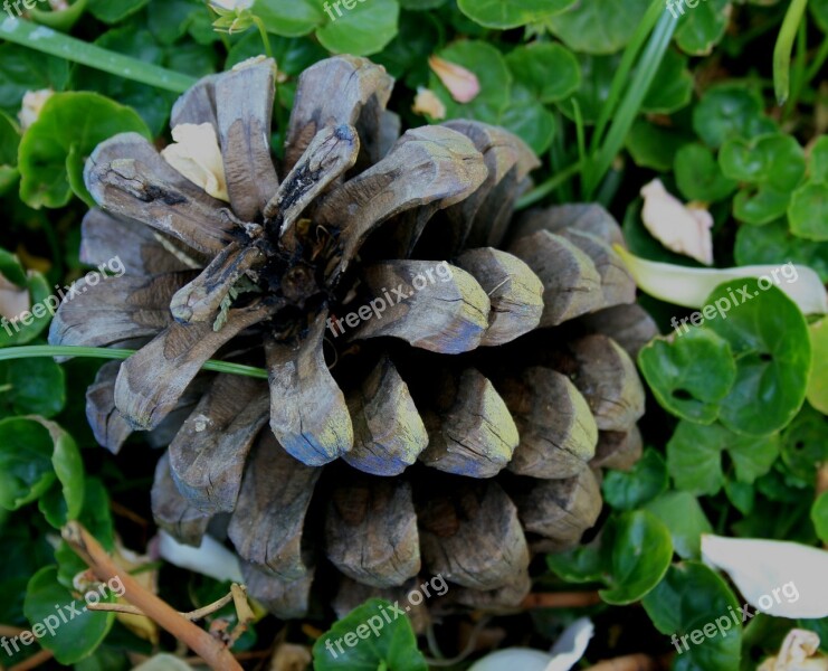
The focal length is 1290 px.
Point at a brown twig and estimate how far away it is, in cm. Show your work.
Position in the image: (149, 599)
Edge pixels: (64, 530), (240, 669)
Apparent size = sqrt((240 - 64)^2 + (669 - 530)^2) = 224 px
Physical size ≈ 3.1 cm
Distance = focal length * physical size / apparent size = 1290 * 3.1 / 224 = 17.9 cm
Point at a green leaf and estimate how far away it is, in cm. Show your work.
Position in the image: (762, 356)
Edge pixels: (755, 280), (769, 433)
Apparent size = sqrt((769 - 755)^2 + (433 - 280)^2) = 154 px
Physical size ≈ 2.5 cm
Distance = focal length * physical size / apparent size = 1290 * 2.5 / 154 = 20.9 cm
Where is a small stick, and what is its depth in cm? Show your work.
Position in the image: (187, 615)
Edge pixels: (89, 610), (245, 593)
Apparent size = sqrt((245 - 89)^2 + (610 - 593)^2) = 157 px
Physical size ≈ 2.1 cm
Distance = focal length * physical size / apparent size = 1290 * 2.1 / 157 = 17.3 cm
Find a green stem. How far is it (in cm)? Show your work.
Position in the image: (630, 103)
Edge pixels: (586, 199), (671, 16)
Apparent size = sqrt((671 - 586)^2 + (199 - 16)^2) = 202 px
Physical size ≈ 3.3 cm
Distance = focal length * physical size / apparent size = 1290 * 3.3 / 202 = 21.1 cm
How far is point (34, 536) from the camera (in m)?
0.214
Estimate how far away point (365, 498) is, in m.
0.184
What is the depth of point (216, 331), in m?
0.170
